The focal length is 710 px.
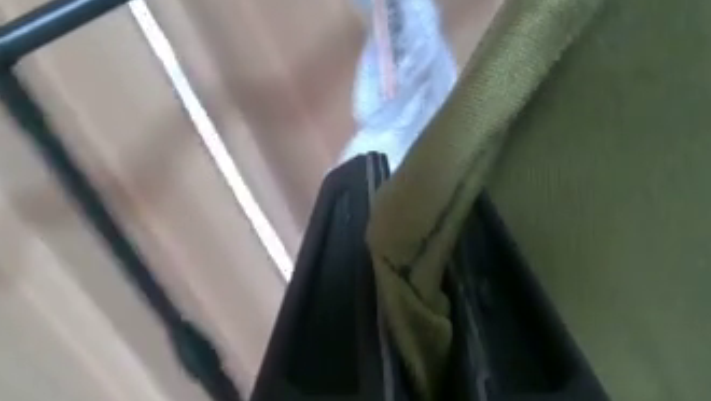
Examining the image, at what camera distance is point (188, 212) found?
32.99 inches

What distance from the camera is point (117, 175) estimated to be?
2.566 ft

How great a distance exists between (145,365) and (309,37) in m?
0.475

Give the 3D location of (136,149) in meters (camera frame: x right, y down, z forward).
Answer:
(-0.244, -0.057, 0.780)

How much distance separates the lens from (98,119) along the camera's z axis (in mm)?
746

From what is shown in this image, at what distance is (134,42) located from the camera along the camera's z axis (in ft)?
2.377

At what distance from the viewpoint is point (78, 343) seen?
2.821 ft

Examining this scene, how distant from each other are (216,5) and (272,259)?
1.097 ft

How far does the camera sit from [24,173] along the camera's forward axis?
29.01 inches

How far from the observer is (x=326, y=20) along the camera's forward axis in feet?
2.559

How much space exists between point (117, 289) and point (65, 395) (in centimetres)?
16.9

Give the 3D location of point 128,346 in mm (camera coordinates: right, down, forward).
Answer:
(-292, 186, 891)

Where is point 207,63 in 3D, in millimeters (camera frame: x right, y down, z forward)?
(-159, -147, 754)

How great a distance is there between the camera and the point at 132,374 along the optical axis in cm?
91.3

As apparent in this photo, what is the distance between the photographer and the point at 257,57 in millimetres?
770
